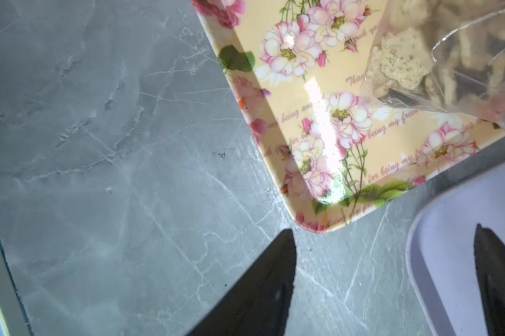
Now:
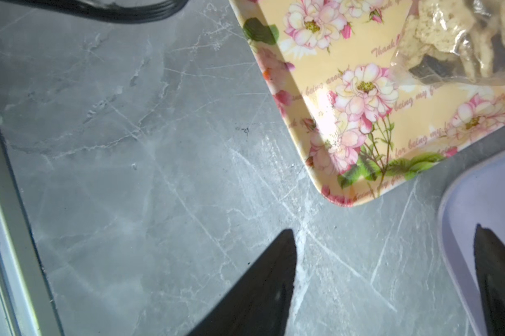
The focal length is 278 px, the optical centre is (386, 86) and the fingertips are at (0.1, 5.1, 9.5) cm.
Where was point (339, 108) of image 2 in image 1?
[314, 135]
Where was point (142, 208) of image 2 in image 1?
[118, 231]
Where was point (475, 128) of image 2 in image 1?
[443, 158]
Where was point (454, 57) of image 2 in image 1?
[417, 92]
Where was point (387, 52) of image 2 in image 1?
[360, 81]
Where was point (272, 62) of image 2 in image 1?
[248, 90]
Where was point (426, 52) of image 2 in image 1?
[391, 86]
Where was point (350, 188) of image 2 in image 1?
[324, 213]
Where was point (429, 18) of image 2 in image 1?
[392, 55]
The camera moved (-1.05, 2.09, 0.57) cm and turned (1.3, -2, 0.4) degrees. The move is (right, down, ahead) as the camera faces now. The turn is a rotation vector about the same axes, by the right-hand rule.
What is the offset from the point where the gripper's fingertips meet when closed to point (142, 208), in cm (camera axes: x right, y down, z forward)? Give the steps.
Same point in image 1: (118, 231)
Lens distortion: small
With the camera's turn undone = (118, 231) rotated by (-1.3, 2, -0.4) degrees = (134, 236)
Shift in y = 236 - 208 = 28 px
Pixels from centre = 236 - 86 = 150 px
Depth = (focal length * move down - pixels from centre * move ahead) / shift = (278 * 2.09 - 150 * 0.57) / 28 = (581.02 - 85.5) / 28 = 495.52 / 28 = 17.7 cm
Right of the camera ≈ -15.5 cm
Down from the camera ≈ 7.3 cm
From the fingertips = (right, down, depth) - fingertips = (-15.5, 7.3, 17.7) - (0.1, 5.1, 9.5) = (-15.6, 2.2, 8.2) cm
Would the fingertips close on that exact spot? no
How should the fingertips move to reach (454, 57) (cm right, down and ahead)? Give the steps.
Same point in image 1: (417, 92)
Lens distortion: small
With the camera's turn undone = (417, 92) rotated by (-1.3, 2, -0.4) degrees = (427, 98)
Shift in y = 98 - 57 = 41 px
Pixels from centre = 98 - 86 = 12 px
Depth = (focal length * move down - pixels from centre * move ahead) / shift = (278 * 2.09 - 12 * 0.57) / 41 = (581.02 - 6.84) / 41 = 574.18 / 41 = 14.0 cm
Right of the camera = (x - centre x) * depth / focal length = (454 - 386) * 14.0 / 278 = 3.4 cm
Down from the camera = (y - centre y) * depth / focal length = (57 - 86) * 14.0 / 278 = -1.5 cm
From the fingertips = (right, down, depth) - fingertips = (3.4, -1.5, 14.0) - (0.1, 5.1, 9.5) = (3.3, -6.6, 4.5) cm
Would the fingertips close on that exact spot? no
